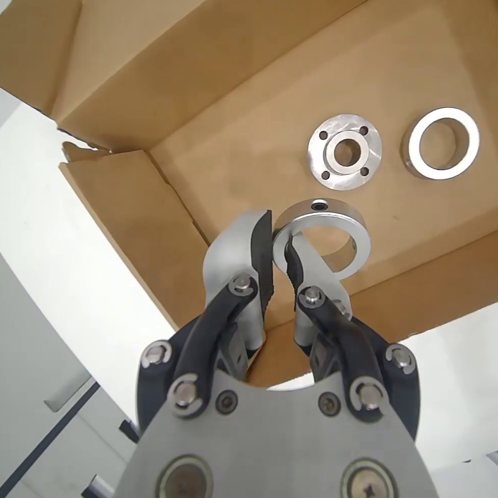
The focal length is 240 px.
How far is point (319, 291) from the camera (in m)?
0.088
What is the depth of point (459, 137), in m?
0.174
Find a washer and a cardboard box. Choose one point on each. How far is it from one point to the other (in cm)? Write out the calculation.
Washer: pixel (350, 129), depth ≈ 17.8 cm
Cardboard box: pixel (201, 79), depth ≈ 16.5 cm
Gap across the image ≈ 11.1 cm
Depth gap = 17.8 − 16.5 = 1.3 cm
Total distance = √(gap across the image² + depth gap²) = √(11.1² + 1.3²) = 11.2 cm
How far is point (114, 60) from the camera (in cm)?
13.8
